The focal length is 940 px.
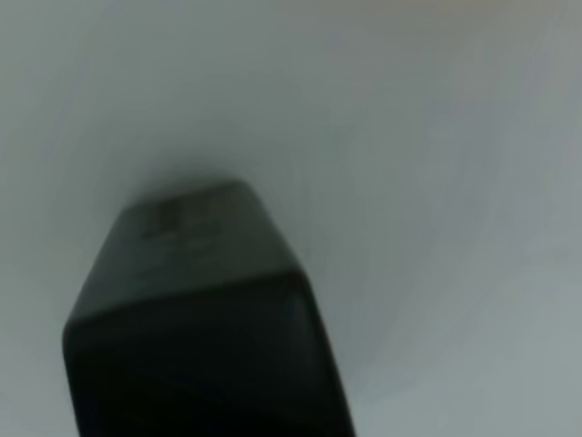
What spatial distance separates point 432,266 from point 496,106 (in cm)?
3.9

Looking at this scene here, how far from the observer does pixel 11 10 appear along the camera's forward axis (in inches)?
7.95

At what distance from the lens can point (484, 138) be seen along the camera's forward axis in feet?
0.719

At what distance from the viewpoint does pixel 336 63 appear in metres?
0.212

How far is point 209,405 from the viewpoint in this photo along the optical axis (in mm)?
115

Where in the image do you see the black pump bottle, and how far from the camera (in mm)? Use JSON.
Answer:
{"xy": [216, 395], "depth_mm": 115}

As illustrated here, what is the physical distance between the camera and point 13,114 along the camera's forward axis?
0.673ft

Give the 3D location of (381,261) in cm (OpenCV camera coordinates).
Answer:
(2.1, 1.0, 22.1)

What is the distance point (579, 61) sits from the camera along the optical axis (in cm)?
21.9

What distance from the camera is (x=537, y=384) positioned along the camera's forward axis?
9.07 inches

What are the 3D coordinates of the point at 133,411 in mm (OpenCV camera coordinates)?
(-19, 23, 114)

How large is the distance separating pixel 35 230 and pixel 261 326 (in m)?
0.108

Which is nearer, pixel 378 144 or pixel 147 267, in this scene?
pixel 147 267

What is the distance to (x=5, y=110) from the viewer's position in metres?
0.205

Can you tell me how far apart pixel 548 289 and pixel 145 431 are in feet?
0.451

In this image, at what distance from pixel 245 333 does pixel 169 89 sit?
0.339 feet

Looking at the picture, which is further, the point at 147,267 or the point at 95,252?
the point at 95,252
